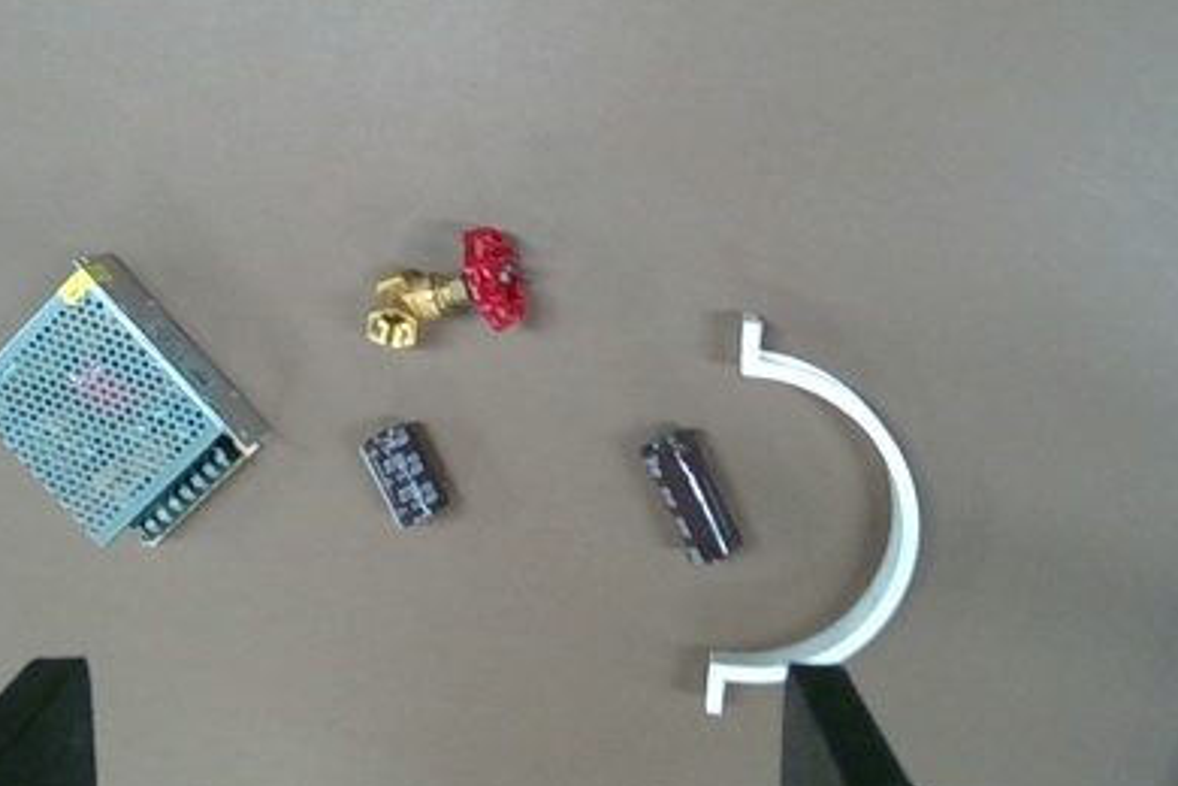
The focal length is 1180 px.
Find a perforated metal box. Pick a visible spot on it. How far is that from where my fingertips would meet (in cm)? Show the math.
Where the fingertips would meet: pixel (437, 728), depth ≈ 16.4 cm
Perforated metal box: pixel (101, 394), depth ≈ 59.6 cm
Forward = object depth − fingertip depth = 59.6 − 16.4 = 43.2 cm
Right of the fingertips ≈ -19.9 cm
Down from the fingertips ≈ -0.6 cm
Total distance = √(forward² + right² + down²) = √(43.2² + (-19.9)² + (-0.6)²) = 47.6 cm
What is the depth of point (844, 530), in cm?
58.4
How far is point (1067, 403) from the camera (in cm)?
56.0
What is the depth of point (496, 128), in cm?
58.4
